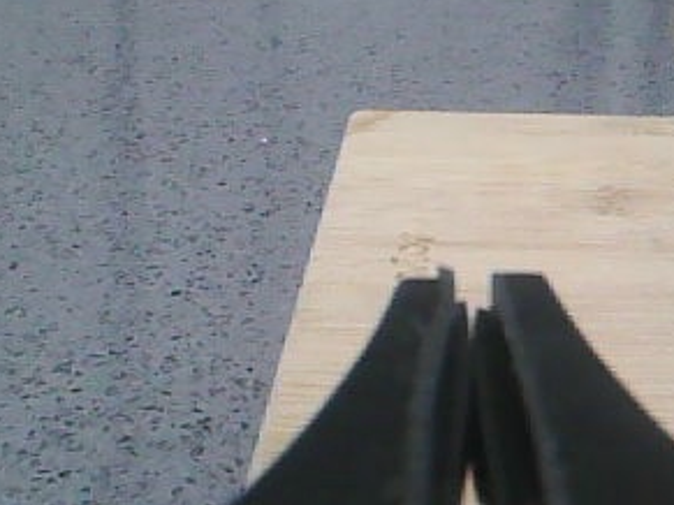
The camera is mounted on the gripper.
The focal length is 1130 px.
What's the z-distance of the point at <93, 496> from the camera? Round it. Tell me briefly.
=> Estimated at 25 centimetres.
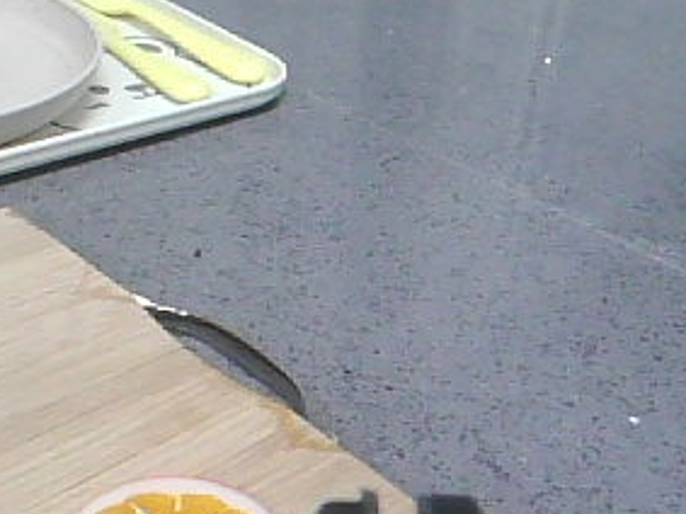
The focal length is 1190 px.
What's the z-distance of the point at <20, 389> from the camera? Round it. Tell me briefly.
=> Estimated at 37 centimetres.
